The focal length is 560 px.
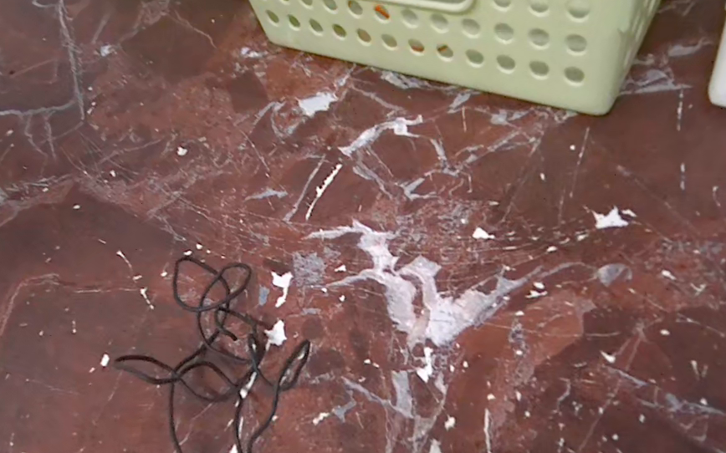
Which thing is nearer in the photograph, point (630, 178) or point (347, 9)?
point (630, 178)

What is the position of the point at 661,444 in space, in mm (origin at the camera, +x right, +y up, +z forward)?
(97, -67, 179)

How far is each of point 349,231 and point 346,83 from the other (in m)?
0.09

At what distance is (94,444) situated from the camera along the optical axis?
0.759 ft

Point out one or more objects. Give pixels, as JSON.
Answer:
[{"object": "dark tangled cable", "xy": [201, 394]}]

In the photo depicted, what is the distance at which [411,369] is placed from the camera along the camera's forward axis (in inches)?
8.42

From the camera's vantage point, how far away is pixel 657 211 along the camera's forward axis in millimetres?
223

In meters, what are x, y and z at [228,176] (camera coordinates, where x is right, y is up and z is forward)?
(-0.070, 0.023, 0.294)

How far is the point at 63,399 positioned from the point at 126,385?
0.104 feet

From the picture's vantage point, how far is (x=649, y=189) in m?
0.23

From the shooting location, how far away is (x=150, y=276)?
10.72 inches

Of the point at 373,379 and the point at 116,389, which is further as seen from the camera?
the point at 116,389

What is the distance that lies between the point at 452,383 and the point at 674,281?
88 mm

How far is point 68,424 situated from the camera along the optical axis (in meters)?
0.24

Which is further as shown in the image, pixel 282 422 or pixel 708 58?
pixel 708 58

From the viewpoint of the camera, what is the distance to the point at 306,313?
23.9cm

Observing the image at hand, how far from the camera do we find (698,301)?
20.0 centimetres

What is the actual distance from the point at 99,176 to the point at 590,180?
25.7 centimetres
